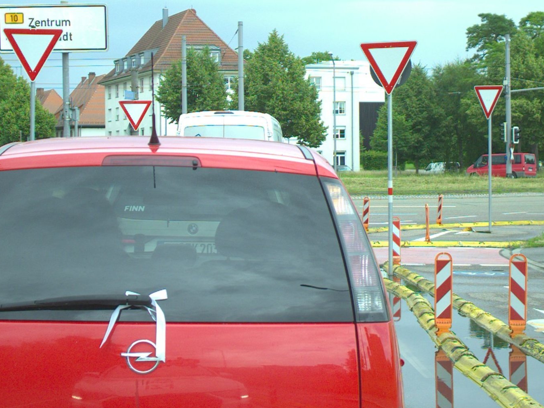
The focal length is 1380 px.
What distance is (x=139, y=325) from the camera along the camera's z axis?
3.93 metres

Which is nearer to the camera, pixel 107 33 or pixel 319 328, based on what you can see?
pixel 319 328

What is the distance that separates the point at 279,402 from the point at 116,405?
0.46m

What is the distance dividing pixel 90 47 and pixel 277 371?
64.3ft

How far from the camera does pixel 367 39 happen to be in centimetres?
1920

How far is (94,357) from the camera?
12.8ft

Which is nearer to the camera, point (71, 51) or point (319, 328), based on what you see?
point (319, 328)

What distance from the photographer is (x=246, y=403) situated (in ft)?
12.9

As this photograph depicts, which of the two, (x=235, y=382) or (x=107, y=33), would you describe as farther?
(x=107, y=33)

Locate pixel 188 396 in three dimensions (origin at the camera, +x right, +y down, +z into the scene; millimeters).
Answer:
(-234, 537, 3886)

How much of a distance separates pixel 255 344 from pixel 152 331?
0.31 metres

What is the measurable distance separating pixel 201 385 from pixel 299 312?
353mm

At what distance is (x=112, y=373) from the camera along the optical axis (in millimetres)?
3870

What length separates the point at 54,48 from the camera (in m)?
18.9

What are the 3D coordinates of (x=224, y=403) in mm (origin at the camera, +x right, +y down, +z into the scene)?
(-134, 564, 3941)

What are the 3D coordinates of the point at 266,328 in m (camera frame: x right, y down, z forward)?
(-0.01, 0.35, 3.95)

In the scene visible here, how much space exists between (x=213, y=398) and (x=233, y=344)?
16 cm

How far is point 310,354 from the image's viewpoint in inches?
157

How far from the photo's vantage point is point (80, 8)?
75.7ft

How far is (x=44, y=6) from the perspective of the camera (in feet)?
75.3

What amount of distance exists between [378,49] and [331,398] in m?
15.6
